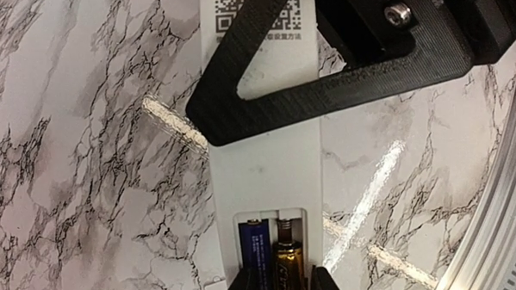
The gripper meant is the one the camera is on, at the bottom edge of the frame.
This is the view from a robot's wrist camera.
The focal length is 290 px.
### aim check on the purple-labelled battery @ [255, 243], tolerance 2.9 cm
yep

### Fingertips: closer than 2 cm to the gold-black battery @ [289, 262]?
yep

